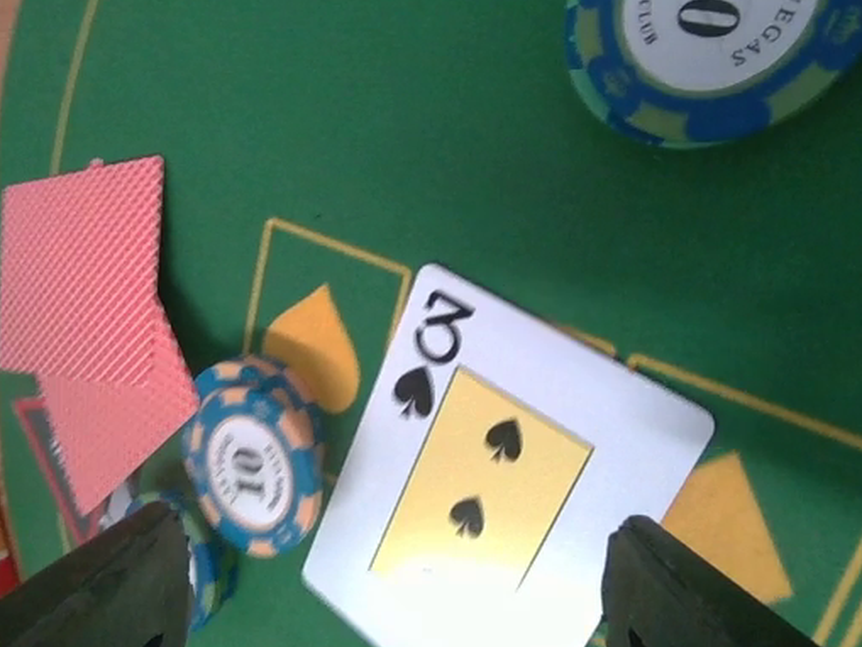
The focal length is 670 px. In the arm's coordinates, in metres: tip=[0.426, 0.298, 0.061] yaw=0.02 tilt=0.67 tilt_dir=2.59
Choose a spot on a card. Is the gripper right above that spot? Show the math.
Card: pixel (508, 444)
Where the gripper would land: (524, 466)
Error right in the image: about -0.004 m
Error up in the image: about 0.004 m
Image right, in the arm's axes = (cos(yaw), sin(yaw)) = (cos(0.02), sin(0.02)) = (1.000, 0.020)
Image up, in the arm's axes = (-sin(yaw), cos(yaw)) = (-0.020, 1.000)
Move = error right * image right + error up * image up = -0.004 * (1.000, 0.020) + 0.004 * (-0.020, 1.000) = (-0.004, 0.004) m
Goal = tip + move = (0.426, 0.298) + (-0.004, 0.004) = (0.422, 0.302) m
Distance to move = sqrt((-0.004)^2 + 0.004^2) = 0.006 m
Lined up (within 0.02 m)? 0.006 < 0.02, so yes
